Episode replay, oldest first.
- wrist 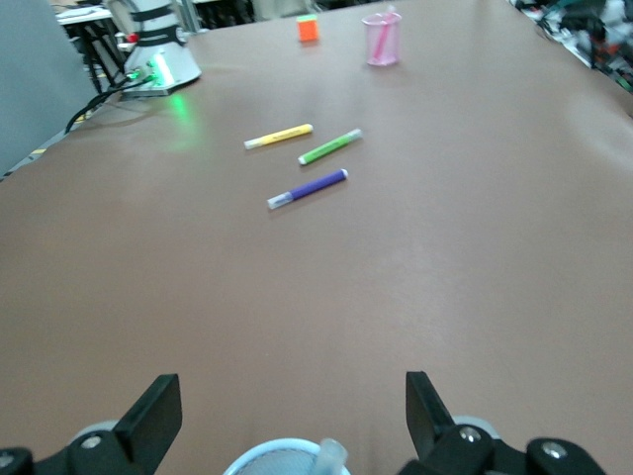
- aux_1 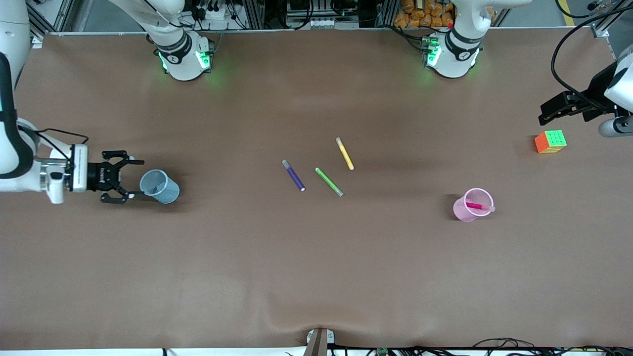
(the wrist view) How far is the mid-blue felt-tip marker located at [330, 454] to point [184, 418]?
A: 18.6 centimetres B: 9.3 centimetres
A
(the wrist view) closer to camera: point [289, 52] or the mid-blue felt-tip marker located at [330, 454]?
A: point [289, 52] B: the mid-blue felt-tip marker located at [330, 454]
B
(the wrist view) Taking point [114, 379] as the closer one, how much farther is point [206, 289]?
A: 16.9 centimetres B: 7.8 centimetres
B
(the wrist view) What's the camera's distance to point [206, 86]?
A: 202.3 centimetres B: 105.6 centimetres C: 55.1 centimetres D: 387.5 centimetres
B
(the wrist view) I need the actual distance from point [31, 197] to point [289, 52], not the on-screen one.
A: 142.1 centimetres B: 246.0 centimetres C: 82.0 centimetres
C
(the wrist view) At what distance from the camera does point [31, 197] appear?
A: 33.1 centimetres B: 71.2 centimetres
B
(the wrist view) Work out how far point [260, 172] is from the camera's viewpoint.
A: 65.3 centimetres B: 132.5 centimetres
A
